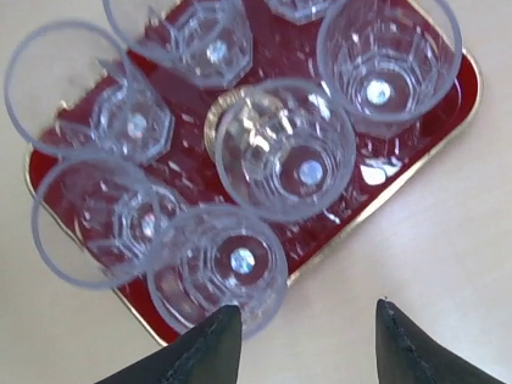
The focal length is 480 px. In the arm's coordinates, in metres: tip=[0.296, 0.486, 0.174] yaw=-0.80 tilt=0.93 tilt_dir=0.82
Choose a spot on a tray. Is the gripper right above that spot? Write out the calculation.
Tray: at (285, 46)
Where the gripper would land: (331, 296)
Error right in the picture ≈ -0.025 m
Error up in the picture ≈ 0.148 m
Picture right, in the arm's axes = (cos(yaw), sin(yaw)) = (cos(-0.80), sin(-0.80)) = (0.697, -0.717)
Picture up, in the arm's axes = (-sin(yaw), cos(yaw)) = (0.717, 0.697)
Move = error right · picture right + error up · picture up = -0.025 · (0.697, -0.717) + 0.148 · (0.717, 0.697) = (0.089, 0.121) m
Target = tip + move = (0.296, 0.486) + (0.089, 0.121) = (0.385, 0.607) m
Length of the move = √(0.089² + 0.121²) = 0.150 m
Lined up (within 0.02 m)? 0.150 ≥ 0.02, so no
